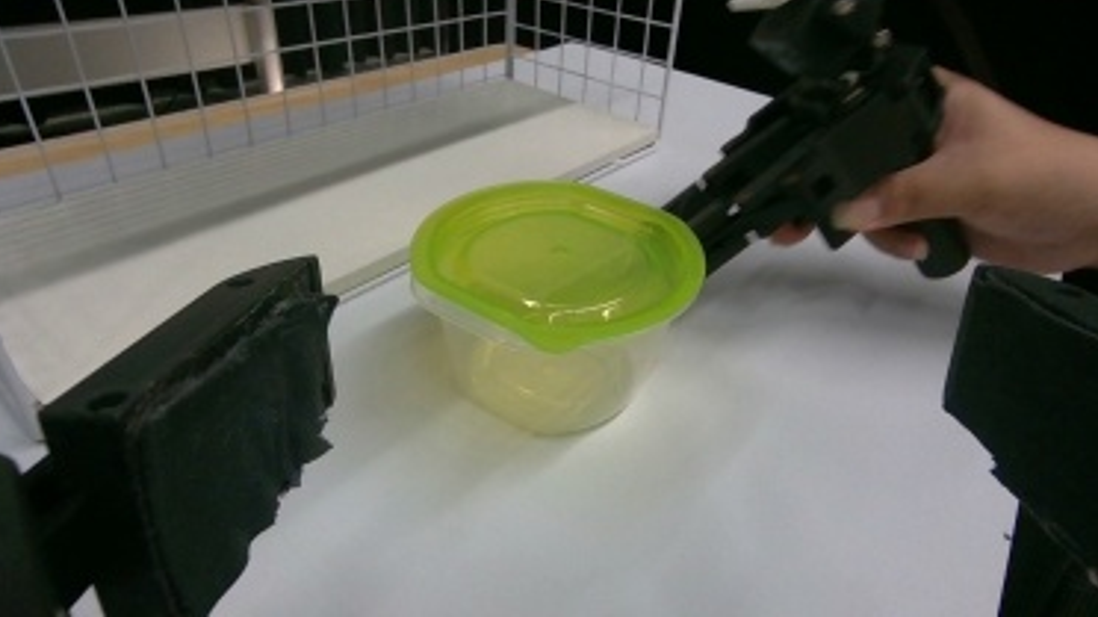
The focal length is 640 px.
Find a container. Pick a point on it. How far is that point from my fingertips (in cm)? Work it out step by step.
Where the fingertips would meet: pixel (633, 305), depth ≈ 11.4 cm
Container: pixel (556, 264), depth ≈ 24.1 cm
Forward = object depth − fingertip depth = 24.1 − 11.4 = 12.7 cm
Right of the fingertips ≈ -1.8 cm
Down from the fingertips ≈ -0.7 cm
Straight-line distance = √(forward² + right² + down²) = √(12.7² + (-1.8)² + (-0.7)²) = 12.8 cm
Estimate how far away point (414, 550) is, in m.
0.197
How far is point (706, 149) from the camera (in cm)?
49.4
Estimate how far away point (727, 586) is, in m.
0.196
